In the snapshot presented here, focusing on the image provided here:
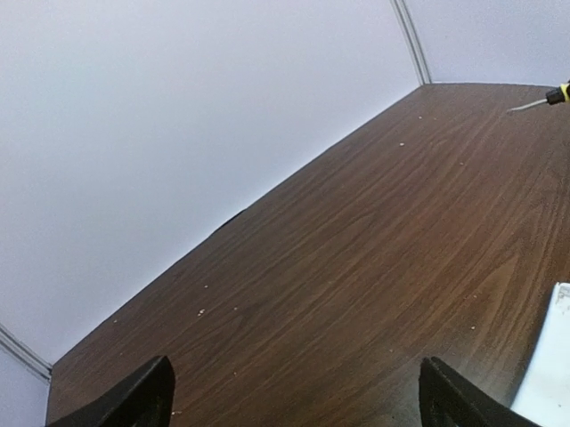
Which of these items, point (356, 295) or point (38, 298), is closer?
point (356, 295)

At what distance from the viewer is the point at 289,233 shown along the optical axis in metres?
0.422

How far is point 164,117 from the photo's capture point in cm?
46.0

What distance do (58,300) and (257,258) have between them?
0.403 m

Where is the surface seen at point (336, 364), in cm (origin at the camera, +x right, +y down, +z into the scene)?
(3.7, 12.0, 23.2)

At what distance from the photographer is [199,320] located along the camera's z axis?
1.163ft

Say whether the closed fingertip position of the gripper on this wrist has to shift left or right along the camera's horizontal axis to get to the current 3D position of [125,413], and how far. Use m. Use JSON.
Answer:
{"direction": "left", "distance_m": 0.046}

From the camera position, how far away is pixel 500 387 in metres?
0.151

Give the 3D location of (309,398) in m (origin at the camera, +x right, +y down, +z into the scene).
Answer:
(0.014, 0.144, 0.215)

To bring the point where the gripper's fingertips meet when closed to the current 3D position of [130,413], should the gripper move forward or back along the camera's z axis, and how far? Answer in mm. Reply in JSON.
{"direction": "back", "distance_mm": 30}

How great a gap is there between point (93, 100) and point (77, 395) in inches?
18.59

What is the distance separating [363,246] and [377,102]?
478 millimetres

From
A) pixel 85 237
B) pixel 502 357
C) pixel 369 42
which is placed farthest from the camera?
pixel 369 42

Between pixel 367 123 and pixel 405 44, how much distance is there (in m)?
0.292

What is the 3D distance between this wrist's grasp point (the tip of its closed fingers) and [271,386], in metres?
0.175

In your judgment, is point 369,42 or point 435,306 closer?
point 435,306

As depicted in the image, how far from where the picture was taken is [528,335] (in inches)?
6.54

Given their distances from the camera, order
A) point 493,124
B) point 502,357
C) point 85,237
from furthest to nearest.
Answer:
point 85,237
point 493,124
point 502,357

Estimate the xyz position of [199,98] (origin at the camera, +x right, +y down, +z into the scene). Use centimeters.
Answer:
(-16.5, -21.9, 48.0)

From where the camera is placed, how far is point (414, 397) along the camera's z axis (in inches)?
7.06

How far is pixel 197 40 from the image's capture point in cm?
44.7

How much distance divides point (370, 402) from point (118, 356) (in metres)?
0.363

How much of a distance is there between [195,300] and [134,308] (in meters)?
0.152

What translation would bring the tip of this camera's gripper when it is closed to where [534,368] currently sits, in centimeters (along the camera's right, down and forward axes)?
(15.7, 4.2, 4.2)

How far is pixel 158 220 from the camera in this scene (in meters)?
0.499

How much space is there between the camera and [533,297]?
18.5 centimetres
